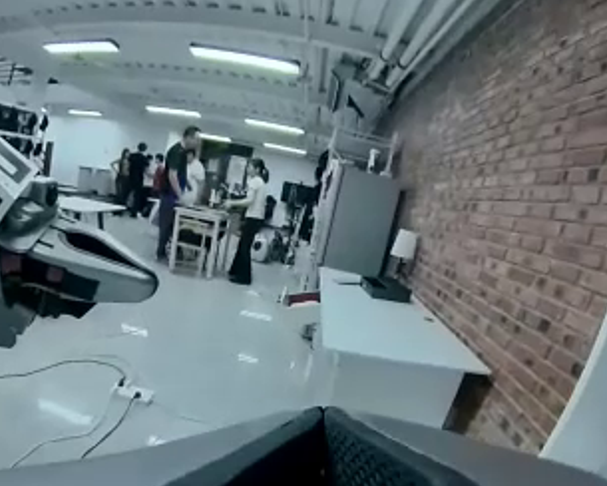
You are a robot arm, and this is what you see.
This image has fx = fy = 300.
Say whether point (182,120) is located less than 7 feet from the camera that shot this.
no

Say whether point (305,98) is located less than 30 feet from the camera that shot this.
yes

Say whether point (303,345) is located less than 4 feet from the camera that shot this.
no

Say whether point (58,218) is located less than 0.3 feet from the camera that shot this.
no

